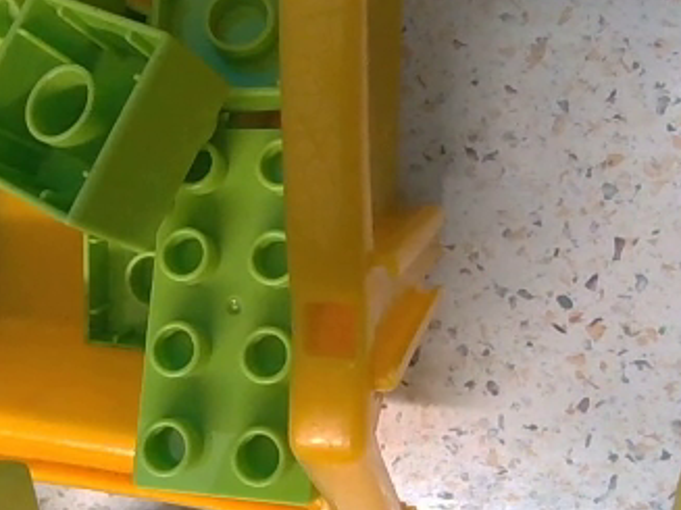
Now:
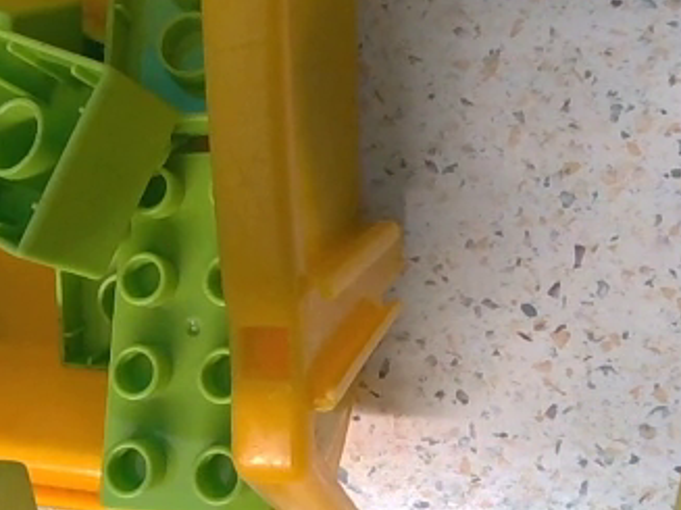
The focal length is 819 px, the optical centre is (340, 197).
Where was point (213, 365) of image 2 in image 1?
[256, 344]
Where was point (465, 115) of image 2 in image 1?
[508, 102]
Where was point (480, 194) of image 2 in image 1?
[520, 183]
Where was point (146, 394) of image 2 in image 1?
[185, 372]
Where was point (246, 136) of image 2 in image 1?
[321, 106]
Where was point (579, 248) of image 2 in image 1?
[619, 241]
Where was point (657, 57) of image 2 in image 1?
out of view
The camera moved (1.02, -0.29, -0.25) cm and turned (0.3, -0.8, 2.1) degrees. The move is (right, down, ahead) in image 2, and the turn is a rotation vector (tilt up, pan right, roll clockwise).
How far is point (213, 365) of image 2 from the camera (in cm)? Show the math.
Same point in image 1: (256, 344)
Lens distortion: small
Corrected for the turn = (256, 344) rotated by (-0.3, 0.8, -2.1) degrees = (273, 351)
Disparity in x = 273 - 213 = 60 px
Pixels from centre = 273 - 340 = -67 px
Depth = (focal length * move right - pixels from centre * move ahead) / disparity = (819 * 1.02 - (-67) * (-0.25)) / 60 = (835.38 - 16.75) / 60 = 818.63 / 60 = 13.6 cm
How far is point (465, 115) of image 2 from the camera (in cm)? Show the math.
Same point in image 1: (508, 102)
Lens distortion: small
Corrected for the turn = (508, 102) rotated by (-0.3, 0.8, -2.1) degrees = (516, 100)
Disparity in x = 516 - 465 = 51 px
Pixels from centre = 516 - 340 = 176 px
Depth = (focal length * move right - pixels from centre * move ahead) / disparity = (819 * 1.02 - 176 * (-0.25)) / 51 = (835.38 - (-44)) / 51 = 879.38 / 51 = 17.2 cm
